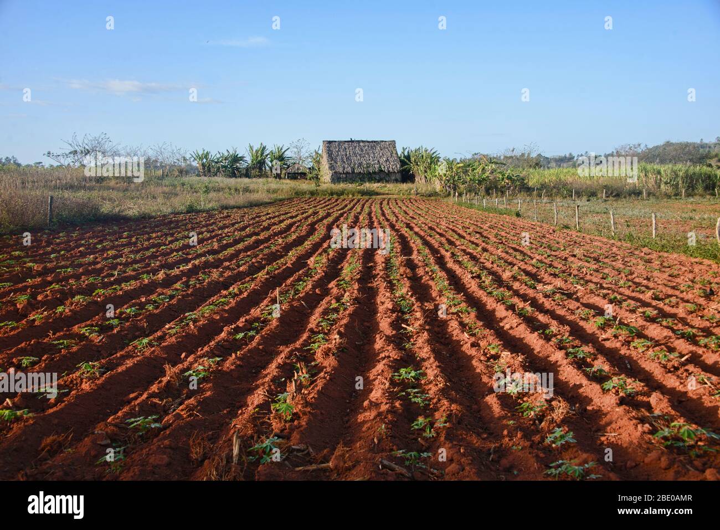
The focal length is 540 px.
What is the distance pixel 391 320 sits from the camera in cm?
860

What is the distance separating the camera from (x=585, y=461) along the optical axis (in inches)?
171

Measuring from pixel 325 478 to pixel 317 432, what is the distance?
2.61ft

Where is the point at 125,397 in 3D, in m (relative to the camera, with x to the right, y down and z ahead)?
(-2.56, 1.44, 5.87)

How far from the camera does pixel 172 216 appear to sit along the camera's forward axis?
23672mm

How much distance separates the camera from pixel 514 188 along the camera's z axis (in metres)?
42.6

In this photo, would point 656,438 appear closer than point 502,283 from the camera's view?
Yes

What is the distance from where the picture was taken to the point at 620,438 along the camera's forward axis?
4.81 metres

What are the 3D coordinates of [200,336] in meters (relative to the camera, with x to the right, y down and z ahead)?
(-2.34, 1.05, 7.90)

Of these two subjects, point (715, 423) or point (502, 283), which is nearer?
point (715, 423)

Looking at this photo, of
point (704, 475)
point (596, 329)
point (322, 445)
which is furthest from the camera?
point (596, 329)

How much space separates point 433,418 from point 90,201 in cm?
2054

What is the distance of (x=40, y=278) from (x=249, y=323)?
17.1 ft

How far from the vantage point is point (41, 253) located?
535 inches

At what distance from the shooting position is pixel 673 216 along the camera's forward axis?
24781 millimetres

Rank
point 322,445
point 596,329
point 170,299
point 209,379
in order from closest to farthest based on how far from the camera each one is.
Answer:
point 322,445 → point 209,379 → point 596,329 → point 170,299

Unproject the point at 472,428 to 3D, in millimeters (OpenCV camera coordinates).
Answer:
(1068, 1555, 5125)

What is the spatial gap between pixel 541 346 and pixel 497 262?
6305mm

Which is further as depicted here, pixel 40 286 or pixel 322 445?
pixel 40 286

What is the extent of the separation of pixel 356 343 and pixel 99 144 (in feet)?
142

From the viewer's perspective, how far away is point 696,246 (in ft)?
46.6
